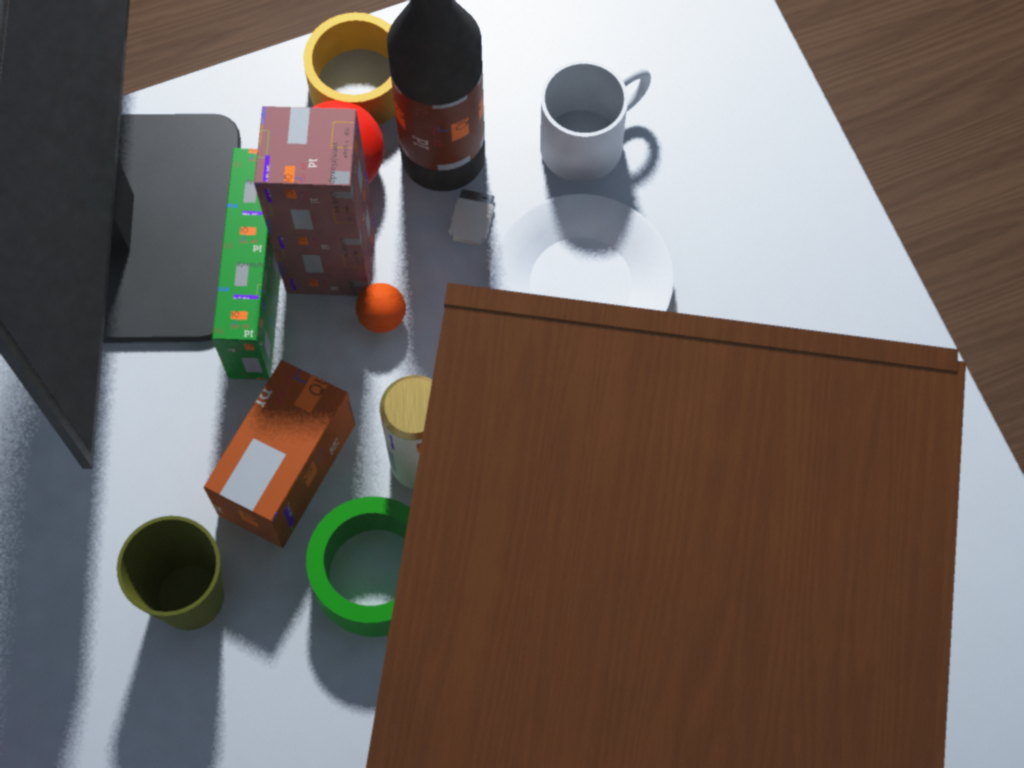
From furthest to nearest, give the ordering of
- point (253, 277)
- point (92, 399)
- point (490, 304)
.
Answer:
1. point (253, 277)
2. point (92, 399)
3. point (490, 304)

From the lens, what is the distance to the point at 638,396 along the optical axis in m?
0.701

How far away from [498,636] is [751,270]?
92.3cm

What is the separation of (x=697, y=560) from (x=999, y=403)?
5.867 ft

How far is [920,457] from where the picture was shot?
69.2cm

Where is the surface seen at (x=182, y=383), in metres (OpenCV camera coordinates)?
(-0.280, 0.000, 1.505)

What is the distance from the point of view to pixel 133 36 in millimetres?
2576

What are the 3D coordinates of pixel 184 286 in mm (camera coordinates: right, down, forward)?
(-282, -84, 1527)

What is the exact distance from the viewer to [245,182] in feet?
4.843

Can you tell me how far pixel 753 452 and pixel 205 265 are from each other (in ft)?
3.032

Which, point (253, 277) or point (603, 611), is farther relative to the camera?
point (253, 277)

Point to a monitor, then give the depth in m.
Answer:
[91,195], 1.355 m

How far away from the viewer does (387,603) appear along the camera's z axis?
1.386 metres

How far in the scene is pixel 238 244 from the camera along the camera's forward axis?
4.775 ft

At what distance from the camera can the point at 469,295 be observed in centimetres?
71.7

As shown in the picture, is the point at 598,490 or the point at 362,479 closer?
the point at 598,490

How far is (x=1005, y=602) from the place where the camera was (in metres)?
1.435

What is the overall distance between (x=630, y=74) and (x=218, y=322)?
415 millimetres
